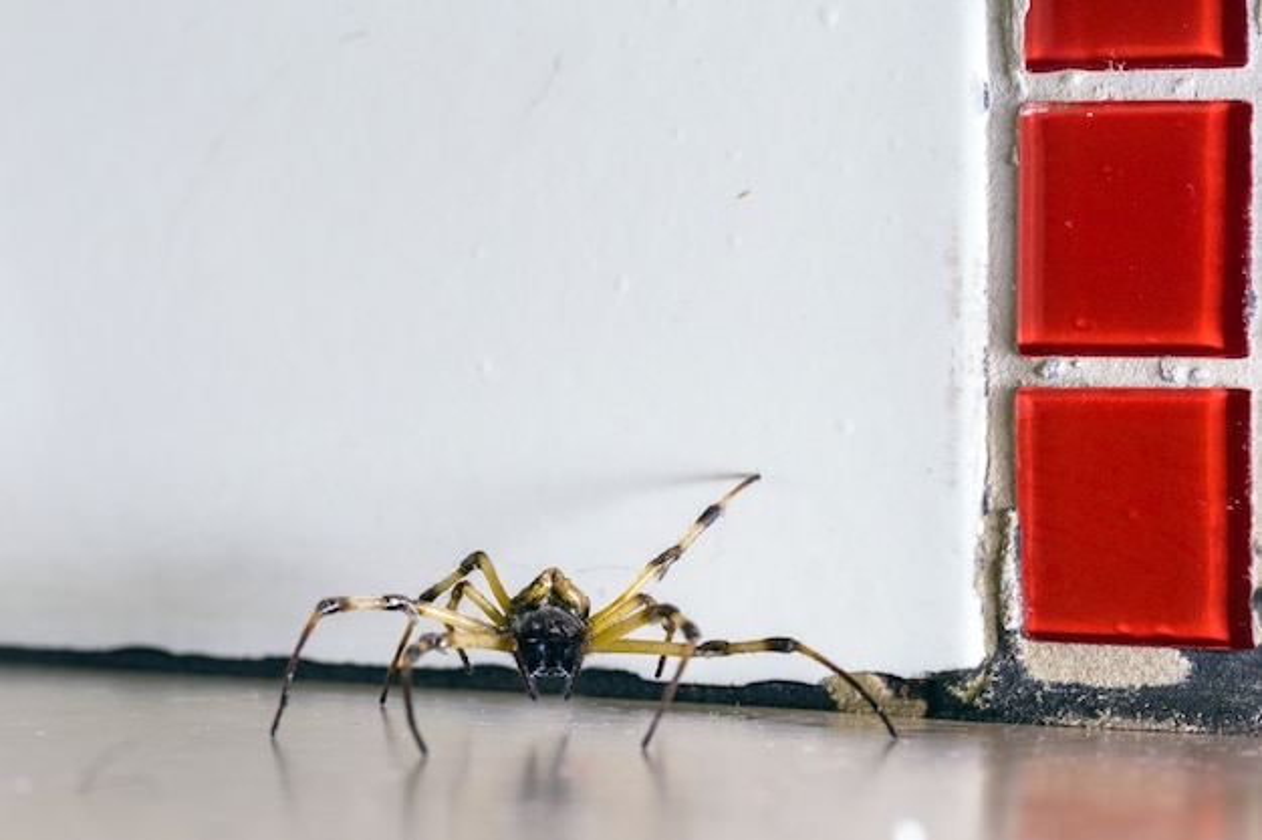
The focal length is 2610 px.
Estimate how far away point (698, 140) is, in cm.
23.4
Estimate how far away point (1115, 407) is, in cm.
22.4
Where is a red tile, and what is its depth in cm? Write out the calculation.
Location: (1136, 514)
Edge pixels: (1105, 389), (1164, 643)
Size in the image = sqrt((1164 - 1105)^2 + (643 - 389)^2) = 261 px
Real size ≈ 2.2 cm
Distance from the camera = focal length * real size / size in the image = 2610 * 2.2 / 261 = 22.0 cm
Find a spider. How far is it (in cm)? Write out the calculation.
Location: (557, 631)
Edge pixels: (303, 631), (841, 667)
Size in the image = sqrt((841 - 303)^2 + (667 - 631)^2) = 539 px
Real size ≈ 4.6 cm
Distance from the camera = focal length * real size / size in the image = 2610 * 4.6 / 539 = 22.3 cm
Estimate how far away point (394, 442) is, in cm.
24.2
